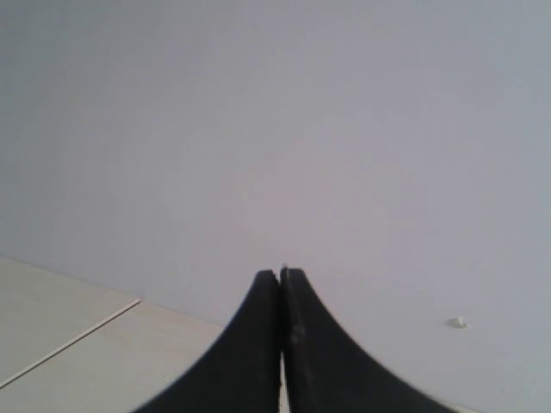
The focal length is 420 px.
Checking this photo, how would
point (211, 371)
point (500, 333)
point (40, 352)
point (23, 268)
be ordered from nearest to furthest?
1. point (211, 371)
2. point (40, 352)
3. point (500, 333)
4. point (23, 268)

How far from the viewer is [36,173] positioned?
77.5 centimetres

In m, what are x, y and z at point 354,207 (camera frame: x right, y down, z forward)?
(0.122, 0.031, 0.641)

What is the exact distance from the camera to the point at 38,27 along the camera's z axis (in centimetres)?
72.4

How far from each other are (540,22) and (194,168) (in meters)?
0.525

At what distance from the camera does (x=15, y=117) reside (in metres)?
0.766

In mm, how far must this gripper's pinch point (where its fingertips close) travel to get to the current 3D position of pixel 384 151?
528

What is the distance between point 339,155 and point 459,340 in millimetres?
327

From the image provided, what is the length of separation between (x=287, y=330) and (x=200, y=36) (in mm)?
636

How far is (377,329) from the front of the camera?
663 mm

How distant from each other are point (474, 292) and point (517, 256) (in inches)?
3.03

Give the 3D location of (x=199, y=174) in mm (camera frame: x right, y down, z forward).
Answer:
(-123, -22, 696)

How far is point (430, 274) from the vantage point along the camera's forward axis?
24.81 inches

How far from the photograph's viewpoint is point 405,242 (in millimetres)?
631

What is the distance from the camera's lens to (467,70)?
0.573m

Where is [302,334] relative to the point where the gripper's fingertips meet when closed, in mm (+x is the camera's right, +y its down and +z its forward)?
(4, -3, -37)

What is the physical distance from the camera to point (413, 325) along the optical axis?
2.127 ft

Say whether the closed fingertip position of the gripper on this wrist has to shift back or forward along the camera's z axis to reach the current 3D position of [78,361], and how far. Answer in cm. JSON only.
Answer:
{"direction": "forward", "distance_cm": 42.8}

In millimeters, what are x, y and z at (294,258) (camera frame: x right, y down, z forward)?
(34, 114, 678)

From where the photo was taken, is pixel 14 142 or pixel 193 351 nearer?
pixel 193 351

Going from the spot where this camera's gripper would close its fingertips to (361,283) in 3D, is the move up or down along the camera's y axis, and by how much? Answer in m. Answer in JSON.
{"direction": "down", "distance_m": 0.117}

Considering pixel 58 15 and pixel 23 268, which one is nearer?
pixel 58 15

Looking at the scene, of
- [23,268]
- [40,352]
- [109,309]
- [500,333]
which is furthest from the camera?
[23,268]

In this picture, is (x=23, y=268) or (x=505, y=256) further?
(x=23, y=268)

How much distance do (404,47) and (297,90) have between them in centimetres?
15.9

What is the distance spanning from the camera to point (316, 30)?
612 millimetres

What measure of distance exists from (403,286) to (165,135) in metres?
0.446
